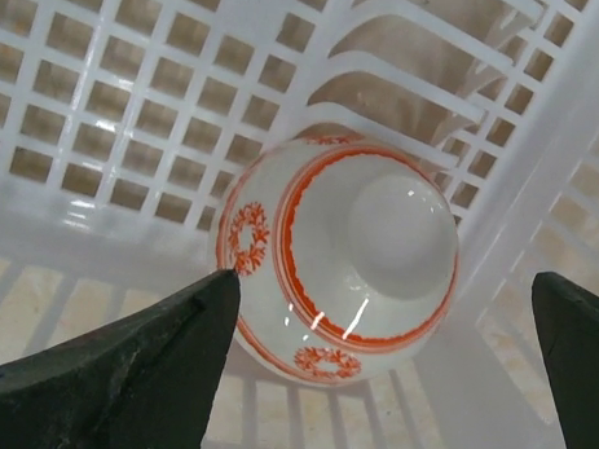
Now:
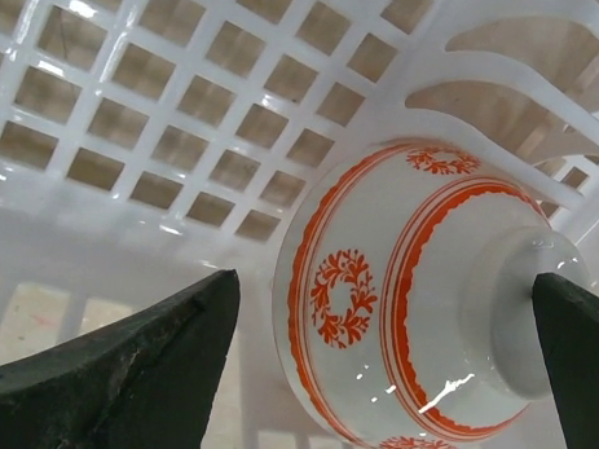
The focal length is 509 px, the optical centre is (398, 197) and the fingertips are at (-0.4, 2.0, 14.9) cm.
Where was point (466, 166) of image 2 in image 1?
[348, 139]
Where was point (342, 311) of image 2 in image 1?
[247, 246]
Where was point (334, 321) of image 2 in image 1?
[242, 255]
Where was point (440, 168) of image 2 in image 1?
[325, 141]
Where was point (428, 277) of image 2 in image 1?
[307, 213]
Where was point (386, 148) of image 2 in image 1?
[295, 138]
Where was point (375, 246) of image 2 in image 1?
[269, 196]
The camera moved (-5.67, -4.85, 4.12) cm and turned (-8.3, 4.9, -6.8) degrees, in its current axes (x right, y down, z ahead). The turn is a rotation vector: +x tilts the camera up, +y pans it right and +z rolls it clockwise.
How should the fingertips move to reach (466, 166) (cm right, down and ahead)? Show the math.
Match in image 1: (348, 139)
Lens distortion: small
With the camera's turn undone = (348, 139) rotated by (8.3, -4.9, 6.8) degrees = (314, 53)
Parallax in x = 314 - 466 = -152 px
Pixels from centre = 314 - 398 = -84 px
Depth = (focal length × move right - pixels from centre × move ahead) / parallax = (509 × (-5.67) - (-84) × 4.12) / (-152) = (-2886.03 - (-346.08)) / (-152) = -2539.95 / (-152) = 16.7 cm
Right of the camera = (x - centre x) × depth / focal length = (466 - 398) × 16.7 / 509 = 2.2 cm
Down from the camera = (y - centre y) × depth / focal length = (166 - 197) × 16.7 / 509 = -1.0 cm
From the fingertips = (right, down, depth) - fingertips = (2.2, -1.0, 16.7) - (-0.4, 2.0, 14.9) = (2.6, -3.0, 1.8) cm
If I closed now, would that point be between the fingertips? no
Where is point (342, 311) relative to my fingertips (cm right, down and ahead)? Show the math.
Match in image 1: (247, 246)
Lens distortion: small
With the camera's turn undone = (247, 246) rotated by (8.3, -4.9, 6.8) degrees = (198, 151)
Parallax in y = 151 - 311 = -160 px
Pixels from centre = 151 - 197 = -46 px
Depth = (focal length × move down - pixels from centre × move ahead) / parallax = (509 × (-4.85) - (-46) × 4.12) / (-160) = (-2468.65 - (-189.52)) / (-160) = -2279.13 / (-160) = 14.2 cm
Right of the camera = (x - centre x) × depth / focal length = (342 - 398) × 14.2 / 509 = -1.6 cm
Down from the camera = (y - centre y) × depth / focal length = (311 - 197) × 14.2 / 509 = 3.2 cm
From the fingertips = (right, down, depth) - fingertips = (-1.6, 3.2, 14.2) - (-0.4, 2.0, 14.9) = (-1.2, 1.2, -0.7) cm
If I closed now, would that point be between the fingertips? yes
